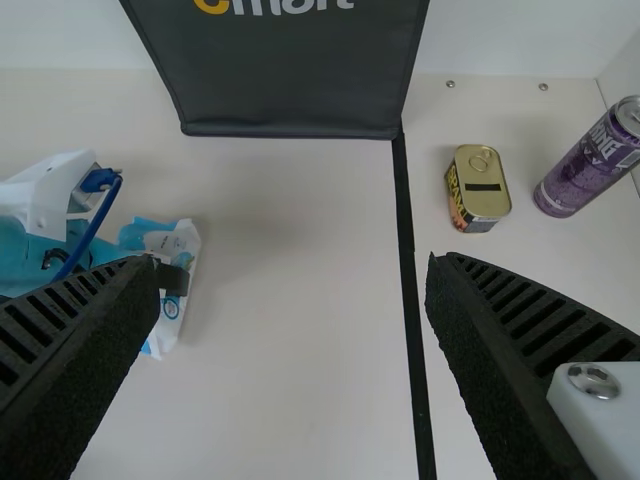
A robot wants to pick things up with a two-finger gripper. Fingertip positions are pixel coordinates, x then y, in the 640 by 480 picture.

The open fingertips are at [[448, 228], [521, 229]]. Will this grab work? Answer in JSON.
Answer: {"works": false, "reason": "off_balance"}

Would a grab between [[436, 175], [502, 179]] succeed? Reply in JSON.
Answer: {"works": true}

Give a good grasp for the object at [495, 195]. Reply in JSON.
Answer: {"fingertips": [[441, 206], [507, 224]]}

